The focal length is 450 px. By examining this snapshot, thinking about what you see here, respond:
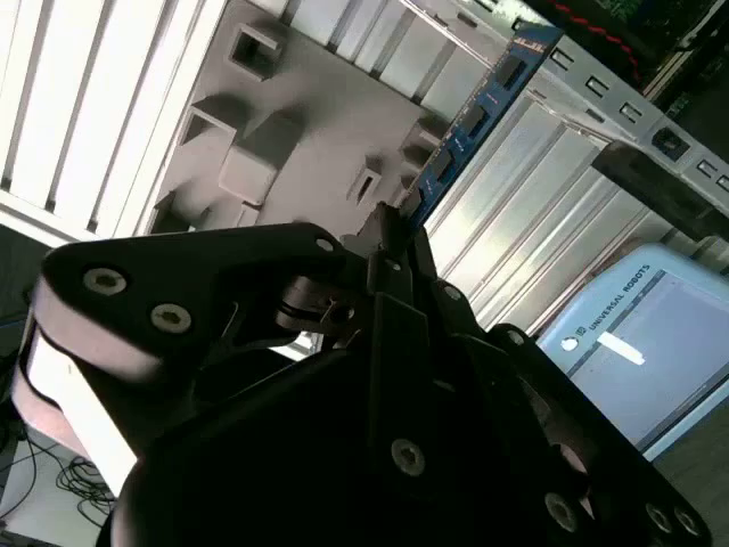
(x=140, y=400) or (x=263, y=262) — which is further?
(x=263, y=262)

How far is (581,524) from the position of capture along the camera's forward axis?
67mm

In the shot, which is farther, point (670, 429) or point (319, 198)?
point (670, 429)

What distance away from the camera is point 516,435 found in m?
0.078

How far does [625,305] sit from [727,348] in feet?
0.415

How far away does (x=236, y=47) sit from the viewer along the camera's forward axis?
34.1 centimetres

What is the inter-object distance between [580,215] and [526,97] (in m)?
0.123

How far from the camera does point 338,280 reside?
0.112 m

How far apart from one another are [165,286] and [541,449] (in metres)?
0.071

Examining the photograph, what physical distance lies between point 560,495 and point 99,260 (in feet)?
0.277

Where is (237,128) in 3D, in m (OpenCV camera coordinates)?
(-0.098, -0.111, 0.350)

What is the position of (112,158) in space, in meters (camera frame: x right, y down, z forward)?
(-0.223, -0.099, 0.398)

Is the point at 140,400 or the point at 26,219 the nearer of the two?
the point at 140,400

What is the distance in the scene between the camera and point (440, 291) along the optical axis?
0.128m

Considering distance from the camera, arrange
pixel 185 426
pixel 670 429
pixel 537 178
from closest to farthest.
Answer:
pixel 185 426 → pixel 537 178 → pixel 670 429

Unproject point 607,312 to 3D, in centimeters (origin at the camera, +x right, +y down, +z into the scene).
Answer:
(23.2, 4.0, 42.4)

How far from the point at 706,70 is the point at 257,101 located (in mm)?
351

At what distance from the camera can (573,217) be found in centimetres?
41.4

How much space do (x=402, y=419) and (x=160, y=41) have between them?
37.9cm

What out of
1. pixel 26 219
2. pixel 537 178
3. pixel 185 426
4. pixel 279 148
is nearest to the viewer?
pixel 185 426

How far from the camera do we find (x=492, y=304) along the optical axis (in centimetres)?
46.6

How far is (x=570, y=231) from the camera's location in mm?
421

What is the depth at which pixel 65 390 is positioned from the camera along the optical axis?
0.239 feet
